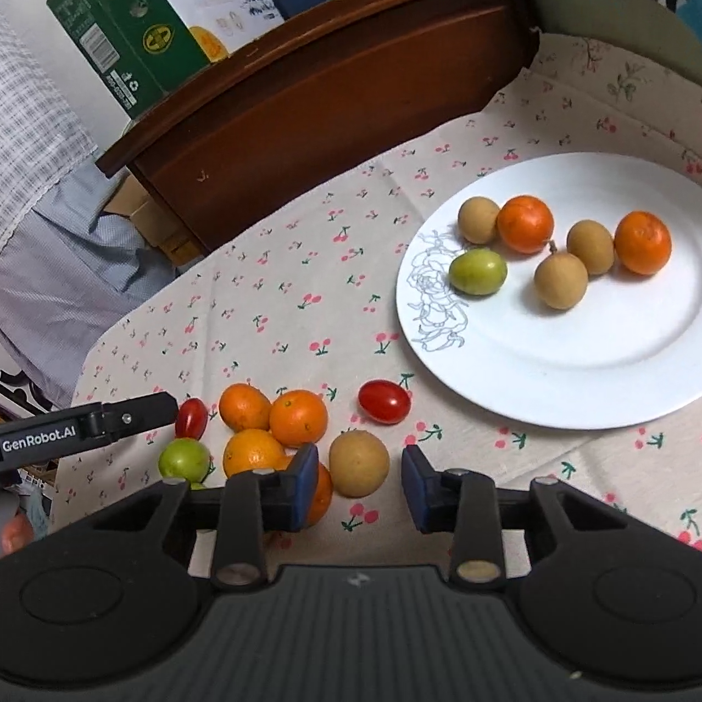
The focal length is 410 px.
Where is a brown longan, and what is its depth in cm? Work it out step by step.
Position in the image: (359, 463)
Edges: (328, 464), (390, 464)
Apparent size = 390 − 328 = 62 px
Physical size ≈ 2.6 cm
Depth = focal length × physical size ÷ apparent size = 410 × 2.6 ÷ 62 = 17.2 cm
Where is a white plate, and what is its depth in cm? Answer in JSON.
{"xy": [611, 362], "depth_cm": 15.4}
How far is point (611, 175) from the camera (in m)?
0.209
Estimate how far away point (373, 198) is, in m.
0.324
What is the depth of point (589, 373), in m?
0.153
